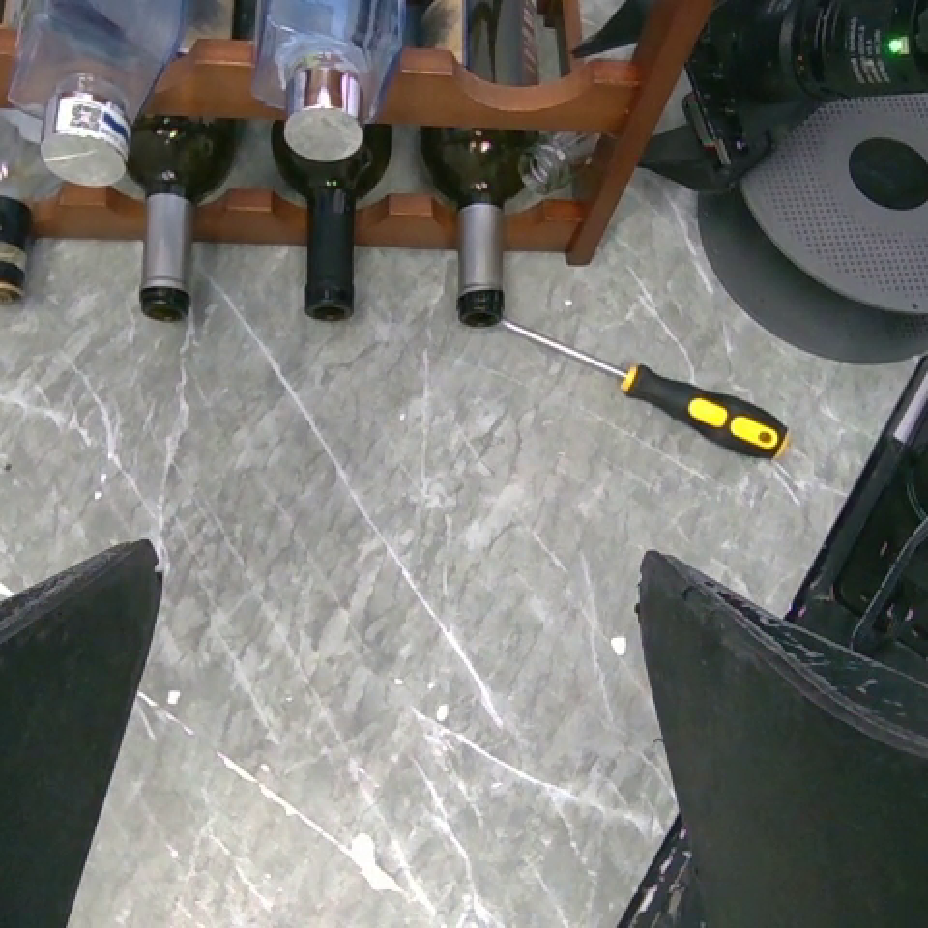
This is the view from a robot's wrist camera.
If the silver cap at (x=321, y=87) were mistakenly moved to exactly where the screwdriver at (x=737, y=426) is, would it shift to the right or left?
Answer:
Right
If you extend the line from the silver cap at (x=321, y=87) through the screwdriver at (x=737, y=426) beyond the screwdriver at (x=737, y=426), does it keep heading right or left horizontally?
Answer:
Right
